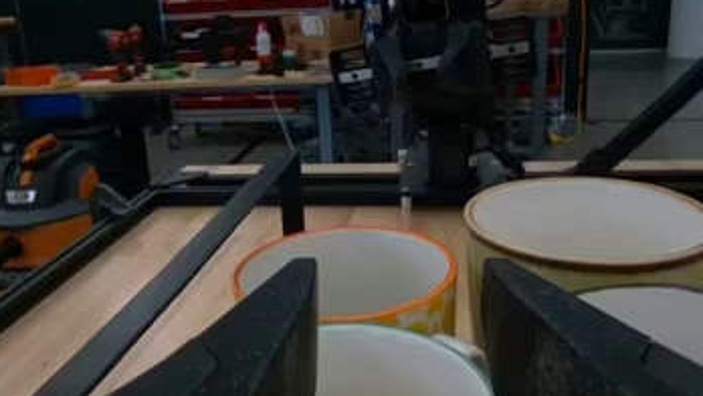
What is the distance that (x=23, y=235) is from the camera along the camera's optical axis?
7.573 ft

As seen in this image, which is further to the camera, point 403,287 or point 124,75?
point 124,75

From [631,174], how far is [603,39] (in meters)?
4.99

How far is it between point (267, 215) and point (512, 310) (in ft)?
2.27

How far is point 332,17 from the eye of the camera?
324.5cm

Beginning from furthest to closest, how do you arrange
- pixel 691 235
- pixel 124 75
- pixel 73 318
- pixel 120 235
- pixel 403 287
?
1. pixel 124 75
2. pixel 120 235
3. pixel 73 318
4. pixel 403 287
5. pixel 691 235

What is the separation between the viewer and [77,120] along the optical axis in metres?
3.51

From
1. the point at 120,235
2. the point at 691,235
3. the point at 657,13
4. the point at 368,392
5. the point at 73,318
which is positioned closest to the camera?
the point at 368,392

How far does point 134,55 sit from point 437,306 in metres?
3.69

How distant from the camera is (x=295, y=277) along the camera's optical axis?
97 millimetres

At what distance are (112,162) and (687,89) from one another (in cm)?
291.5

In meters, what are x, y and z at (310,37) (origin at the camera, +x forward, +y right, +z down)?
(3.370, -0.215, -0.832)

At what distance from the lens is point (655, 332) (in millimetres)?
184

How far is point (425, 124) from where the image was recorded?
2.503 feet

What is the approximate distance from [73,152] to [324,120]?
1.23 metres

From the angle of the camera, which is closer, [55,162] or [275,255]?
[275,255]

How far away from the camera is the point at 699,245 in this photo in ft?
0.73

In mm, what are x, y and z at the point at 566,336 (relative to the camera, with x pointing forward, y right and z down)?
(77, 25, 16)

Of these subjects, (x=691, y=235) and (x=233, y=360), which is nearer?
(x=233, y=360)

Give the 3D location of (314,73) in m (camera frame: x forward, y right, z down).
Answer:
(3.246, -0.186, -0.619)

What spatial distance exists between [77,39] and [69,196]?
8.469 feet

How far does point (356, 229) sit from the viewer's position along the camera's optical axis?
28.7 centimetres

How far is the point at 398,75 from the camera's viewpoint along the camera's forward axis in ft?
1.90
